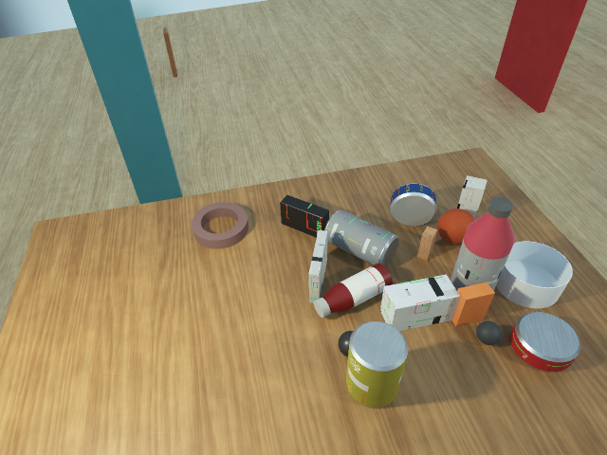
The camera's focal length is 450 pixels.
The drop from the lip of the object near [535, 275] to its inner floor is 4.9 centimeters.
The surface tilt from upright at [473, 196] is 0°.
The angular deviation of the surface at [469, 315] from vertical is 0°.
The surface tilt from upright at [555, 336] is 90°.
